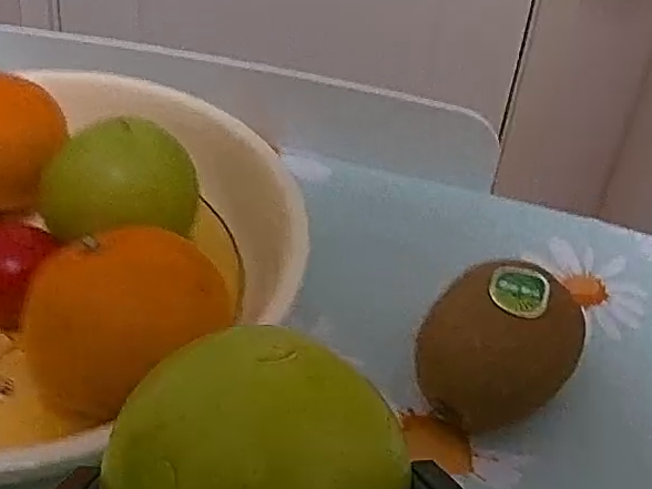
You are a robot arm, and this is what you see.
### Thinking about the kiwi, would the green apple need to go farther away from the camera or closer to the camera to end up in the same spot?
Farther.

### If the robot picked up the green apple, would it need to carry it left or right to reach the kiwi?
Right.

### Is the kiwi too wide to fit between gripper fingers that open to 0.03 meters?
Yep.

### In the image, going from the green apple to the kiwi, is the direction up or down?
Up.

